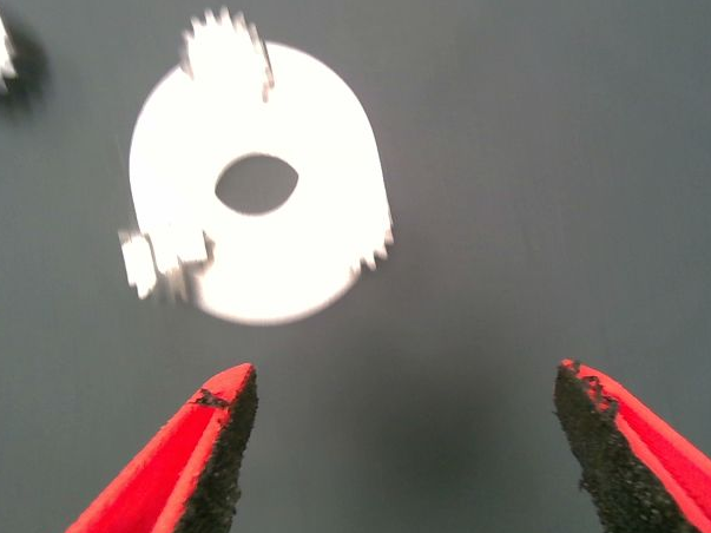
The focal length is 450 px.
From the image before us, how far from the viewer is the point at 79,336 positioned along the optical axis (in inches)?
9.99

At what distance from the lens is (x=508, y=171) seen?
25.2cm

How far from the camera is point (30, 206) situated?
9.99 inches

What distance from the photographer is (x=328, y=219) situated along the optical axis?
25.0cm

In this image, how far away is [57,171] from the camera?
9.97 inches

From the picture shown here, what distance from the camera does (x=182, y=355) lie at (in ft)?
0.837

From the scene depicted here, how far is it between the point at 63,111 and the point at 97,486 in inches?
8.18

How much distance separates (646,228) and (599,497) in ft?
0.736

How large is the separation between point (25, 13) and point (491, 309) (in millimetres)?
304

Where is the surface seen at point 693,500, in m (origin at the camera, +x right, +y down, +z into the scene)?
(0.047, 0.032, 0.061)

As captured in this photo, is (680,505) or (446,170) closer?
(680,505)

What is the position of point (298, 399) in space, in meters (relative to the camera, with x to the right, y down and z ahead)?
(-0.032, 0.075, 0.258)

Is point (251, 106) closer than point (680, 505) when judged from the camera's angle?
No

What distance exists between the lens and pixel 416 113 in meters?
0.252

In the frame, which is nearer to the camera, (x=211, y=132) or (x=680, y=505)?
(x=680, y=505)

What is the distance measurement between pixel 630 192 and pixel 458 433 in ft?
0.557

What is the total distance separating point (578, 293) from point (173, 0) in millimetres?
281

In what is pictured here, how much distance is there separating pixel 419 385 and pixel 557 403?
17.1 cm

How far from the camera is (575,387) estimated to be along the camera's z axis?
0.083 m

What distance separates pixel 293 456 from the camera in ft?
0.848

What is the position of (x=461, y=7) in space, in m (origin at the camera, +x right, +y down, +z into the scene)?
(0.060, -0.146, 0.247)
